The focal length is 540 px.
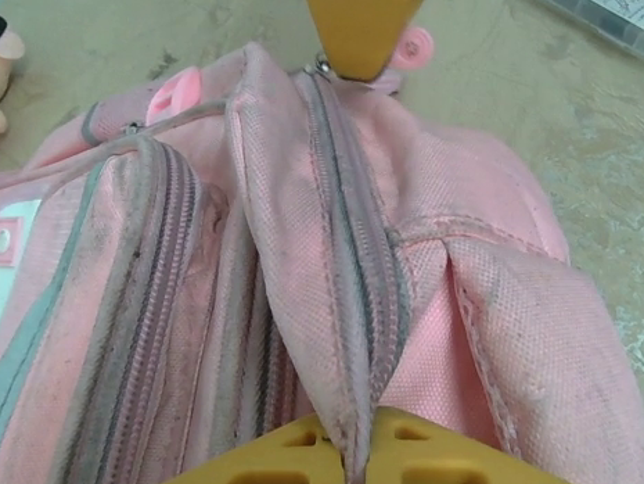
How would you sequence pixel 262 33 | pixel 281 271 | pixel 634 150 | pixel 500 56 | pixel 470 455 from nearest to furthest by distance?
pixel 470 455 < pixel 281 271 < pixel 634 150 < pixel 500 56 < pixel 262 33

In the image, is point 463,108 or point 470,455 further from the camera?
point 463,108

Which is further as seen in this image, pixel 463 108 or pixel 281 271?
pixel 463 108

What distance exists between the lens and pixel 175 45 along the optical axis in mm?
471

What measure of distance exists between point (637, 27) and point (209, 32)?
325 mm

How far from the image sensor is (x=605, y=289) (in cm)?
26.3

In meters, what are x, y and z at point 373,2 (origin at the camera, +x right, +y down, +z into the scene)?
(0.014, -0.066, 0.148)

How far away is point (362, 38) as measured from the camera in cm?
15.6

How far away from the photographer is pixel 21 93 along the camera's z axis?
1.661ft

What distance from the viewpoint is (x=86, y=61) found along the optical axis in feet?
1.642

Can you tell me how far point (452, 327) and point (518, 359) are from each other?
17 mm

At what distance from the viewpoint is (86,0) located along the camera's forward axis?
0.553 metres

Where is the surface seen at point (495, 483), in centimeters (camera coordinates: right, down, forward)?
(2.1, 2.9, 6.4)

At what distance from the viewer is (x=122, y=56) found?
486 millimetres

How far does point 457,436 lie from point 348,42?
0.390ft

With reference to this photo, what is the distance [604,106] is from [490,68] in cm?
7.6

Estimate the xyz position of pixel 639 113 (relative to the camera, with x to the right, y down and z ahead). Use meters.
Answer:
(0.183, -0.074, 0.303)

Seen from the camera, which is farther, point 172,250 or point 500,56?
point 500,56

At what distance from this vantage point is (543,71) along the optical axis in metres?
0.337

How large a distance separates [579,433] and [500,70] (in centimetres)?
30.6

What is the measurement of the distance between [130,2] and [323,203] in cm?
51.1

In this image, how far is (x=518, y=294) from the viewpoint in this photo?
9.9cm

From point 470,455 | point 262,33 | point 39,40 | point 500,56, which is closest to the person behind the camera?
point 470,455
